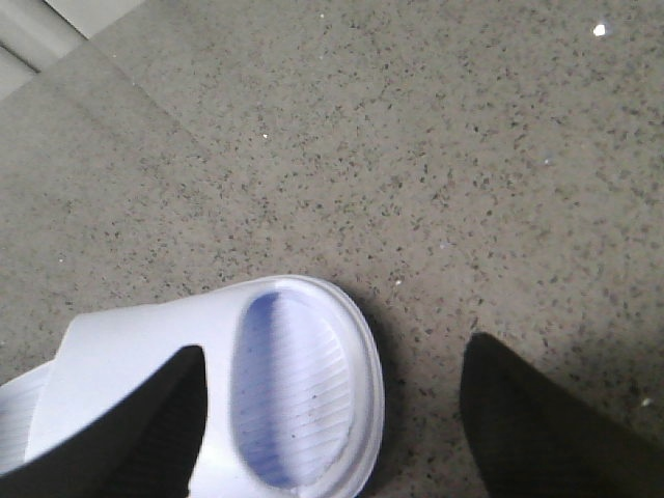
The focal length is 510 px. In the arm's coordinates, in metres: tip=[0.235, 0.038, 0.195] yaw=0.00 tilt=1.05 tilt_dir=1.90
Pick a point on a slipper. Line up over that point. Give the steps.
Slipper: at (296, 396)
Where the gripper would land: (454, 442)
Gap right in the image ~ -0.053 m
Gap up in the image ~ 0.021 m
Image right, in the arm's axes = (cos(yaw), sin(yaw)) = (cos(0.00), sin(0.00)) = (1.000, 0.000)
Image up, in the arm's axes = (-sin(yaw), cos(yaw)) = (0.000, 1.000)
Move = gap right * image right + gap up * image up = -0.053 * (1.000, 0.000) + 0.021 * (0.000, 1.000) = (-0.053, 0.021) m
Target = tip + move = (0.235, 0.038) + (-0.053, 0.021) = (0.182, 0.059) m
Length of the move = sqrt((-0.053)**2 + 0.021**2) = 0.057 m
Lined up to begin with (within 0.02 m)? 0.057 >= 0.02, so no
